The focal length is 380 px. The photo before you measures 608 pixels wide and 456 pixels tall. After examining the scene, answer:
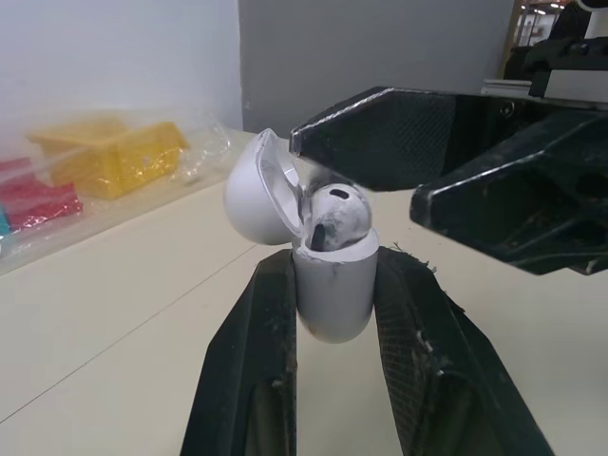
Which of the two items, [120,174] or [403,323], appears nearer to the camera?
[403,323]

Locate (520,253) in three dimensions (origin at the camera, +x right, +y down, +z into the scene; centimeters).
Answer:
(4.1, 0.5, 7.3)

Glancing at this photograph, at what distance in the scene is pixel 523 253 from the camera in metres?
0.073

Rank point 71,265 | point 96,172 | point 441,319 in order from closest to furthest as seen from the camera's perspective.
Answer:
point 441,319, point 71,265, point 96,172

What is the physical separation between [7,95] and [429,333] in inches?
25.36

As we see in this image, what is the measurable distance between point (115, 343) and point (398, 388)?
0.827 ft

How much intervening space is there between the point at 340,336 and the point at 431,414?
31 mm

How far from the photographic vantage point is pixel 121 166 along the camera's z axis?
458mm

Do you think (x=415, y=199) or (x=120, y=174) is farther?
(x=120, y=174)

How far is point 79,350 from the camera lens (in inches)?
10.17

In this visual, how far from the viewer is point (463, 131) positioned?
0.103 metres

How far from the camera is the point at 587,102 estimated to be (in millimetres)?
92

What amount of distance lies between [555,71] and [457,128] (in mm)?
30

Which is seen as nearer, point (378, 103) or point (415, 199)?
point (415, 199)

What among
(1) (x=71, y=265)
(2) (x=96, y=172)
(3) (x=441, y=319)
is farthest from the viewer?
(2) (x=96, y=172)

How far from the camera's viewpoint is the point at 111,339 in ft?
0.880

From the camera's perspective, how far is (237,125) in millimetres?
889

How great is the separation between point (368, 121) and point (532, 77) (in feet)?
0.181

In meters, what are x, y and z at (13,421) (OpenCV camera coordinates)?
(-0.167, 0.109, 0.211)

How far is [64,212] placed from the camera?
1.324 feet

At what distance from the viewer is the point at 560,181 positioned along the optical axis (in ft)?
0.219

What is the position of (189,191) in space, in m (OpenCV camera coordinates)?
(-0.163, -0.052, 0.517)

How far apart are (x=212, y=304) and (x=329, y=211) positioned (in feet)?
0.818
